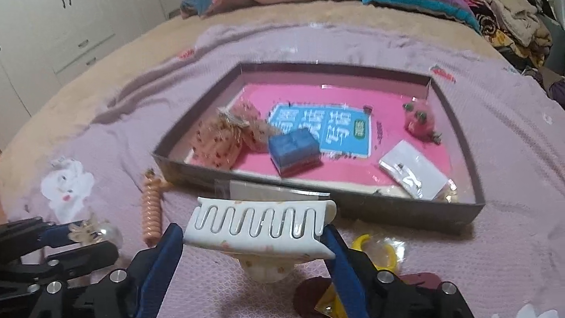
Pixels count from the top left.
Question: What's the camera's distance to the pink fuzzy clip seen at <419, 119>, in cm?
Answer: About 20.7 centimetres from the camera.

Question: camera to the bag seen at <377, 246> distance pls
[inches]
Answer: Looks like 6.2 inches.

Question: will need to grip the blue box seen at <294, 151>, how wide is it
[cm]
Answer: About 4.7 centimetres.

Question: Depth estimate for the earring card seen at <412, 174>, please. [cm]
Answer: 18.3 centimetres or so.

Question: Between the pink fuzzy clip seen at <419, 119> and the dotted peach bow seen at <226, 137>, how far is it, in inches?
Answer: Around 8.2 inches.

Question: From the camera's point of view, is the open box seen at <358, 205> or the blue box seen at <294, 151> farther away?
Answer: The blue box is further away.

